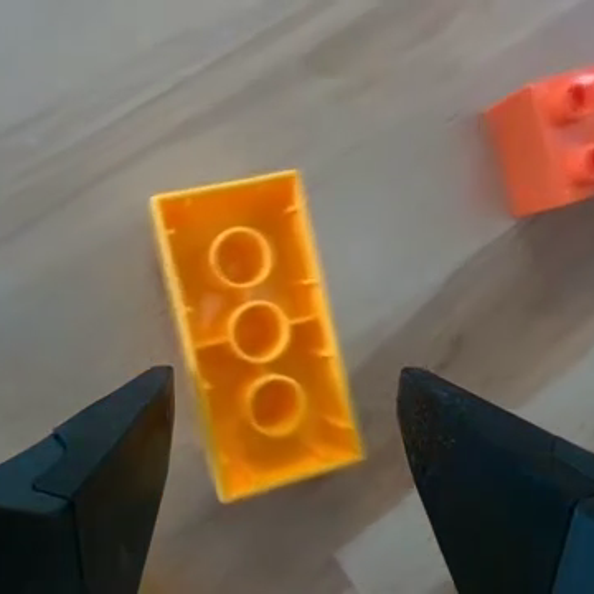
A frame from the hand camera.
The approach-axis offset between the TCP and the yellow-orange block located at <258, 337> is 0.011 m.
